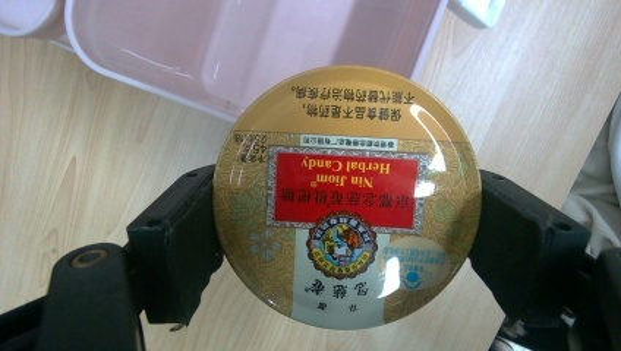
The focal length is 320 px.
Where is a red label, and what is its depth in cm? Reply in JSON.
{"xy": [327, 183], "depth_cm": 8.1}
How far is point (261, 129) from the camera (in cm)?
8.1
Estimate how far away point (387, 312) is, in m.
0.085
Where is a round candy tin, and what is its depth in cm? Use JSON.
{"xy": [347, 182], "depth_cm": 8.1}
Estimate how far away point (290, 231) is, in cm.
8.3
